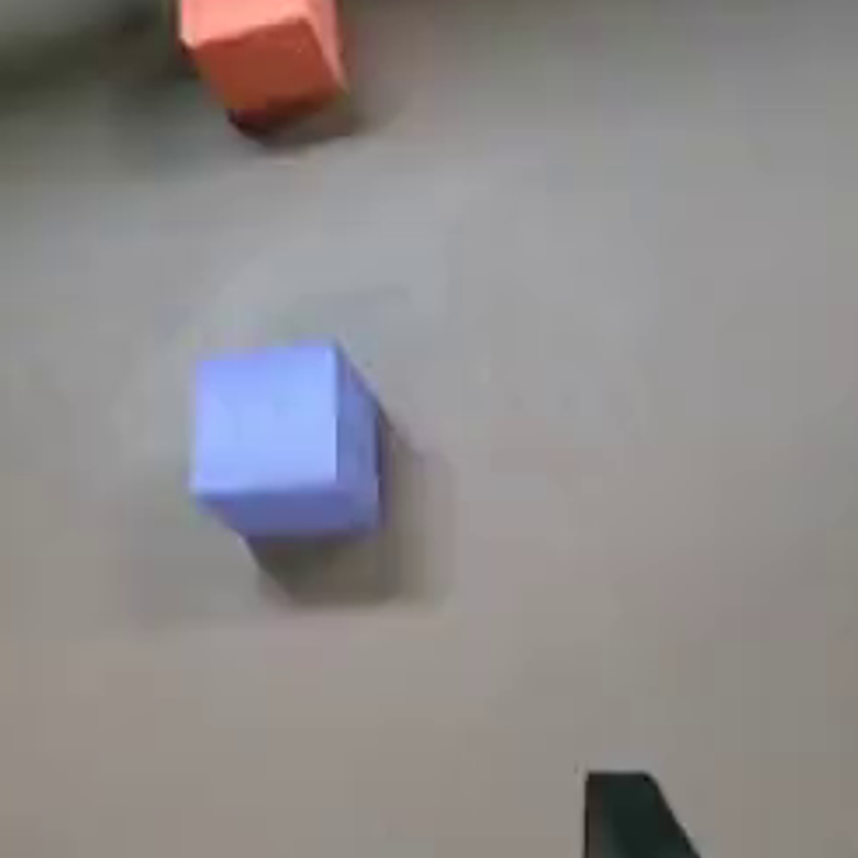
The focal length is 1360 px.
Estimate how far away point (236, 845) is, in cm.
52.0
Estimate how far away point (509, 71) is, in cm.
63.5
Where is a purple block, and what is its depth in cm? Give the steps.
Pixel: (285, 411)
Endpoints: (279, 349), (287, 538)
Apparent size = √((287 − 279)² + (538 − 349)²) = 189 px
True size ≈ 7.8 cm
Distance = focal length × true size ÷ apparent size = 1360 × 7.8 ÷ 189 = 56.1 cm
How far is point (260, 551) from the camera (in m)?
0.570
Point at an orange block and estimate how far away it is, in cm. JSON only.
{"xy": [260, 40], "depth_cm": 62.3}
